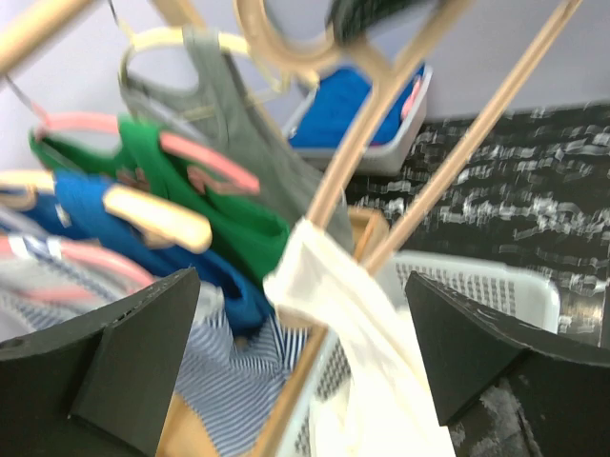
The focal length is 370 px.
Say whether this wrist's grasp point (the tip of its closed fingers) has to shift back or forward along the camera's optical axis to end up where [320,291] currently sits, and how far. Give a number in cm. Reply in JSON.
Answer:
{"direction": "forward", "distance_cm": 16.2}

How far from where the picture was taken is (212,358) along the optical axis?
400 mm

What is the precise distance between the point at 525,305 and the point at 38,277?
55.6 centimetres

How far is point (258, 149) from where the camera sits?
49.4 cm

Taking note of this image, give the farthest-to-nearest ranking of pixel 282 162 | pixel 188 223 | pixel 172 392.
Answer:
pixel 282 162, pixel 188 223, pixel 172 392

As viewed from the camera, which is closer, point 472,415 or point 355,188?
point 472,415

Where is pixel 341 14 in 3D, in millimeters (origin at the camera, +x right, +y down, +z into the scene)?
(19, -119, 202)

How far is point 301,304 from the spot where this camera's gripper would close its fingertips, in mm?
167

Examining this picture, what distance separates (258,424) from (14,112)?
59.1 cm

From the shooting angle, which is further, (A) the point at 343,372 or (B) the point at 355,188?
(B) the point at 355,188

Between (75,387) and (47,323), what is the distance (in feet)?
1.742

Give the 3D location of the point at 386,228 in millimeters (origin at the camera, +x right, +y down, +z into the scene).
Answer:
(154, -8, 717)

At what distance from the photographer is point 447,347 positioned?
0.361 ft

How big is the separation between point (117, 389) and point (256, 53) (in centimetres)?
18.5

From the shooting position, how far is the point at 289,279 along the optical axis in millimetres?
295

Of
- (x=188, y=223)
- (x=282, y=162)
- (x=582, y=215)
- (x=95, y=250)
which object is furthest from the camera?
(x=582, y=215)

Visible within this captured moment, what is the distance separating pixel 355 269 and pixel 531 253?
40.6 cm

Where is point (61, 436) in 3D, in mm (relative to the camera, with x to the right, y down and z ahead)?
(-47, 39, 70)

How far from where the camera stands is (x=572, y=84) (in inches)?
27.59

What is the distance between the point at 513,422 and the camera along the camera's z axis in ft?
0.249

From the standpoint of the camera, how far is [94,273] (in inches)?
11.96

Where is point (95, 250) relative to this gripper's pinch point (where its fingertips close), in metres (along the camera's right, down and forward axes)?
(-0.156, -0.005, 0.127)

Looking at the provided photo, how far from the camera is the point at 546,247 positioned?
0.561 metres

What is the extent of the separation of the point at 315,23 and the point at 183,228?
746 mm

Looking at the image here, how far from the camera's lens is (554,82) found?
71.5 cm

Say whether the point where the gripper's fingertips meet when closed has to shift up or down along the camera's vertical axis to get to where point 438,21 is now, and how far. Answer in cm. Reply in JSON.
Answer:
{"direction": "up", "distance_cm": 14.5}

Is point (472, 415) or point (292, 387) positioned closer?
point (472, 415)
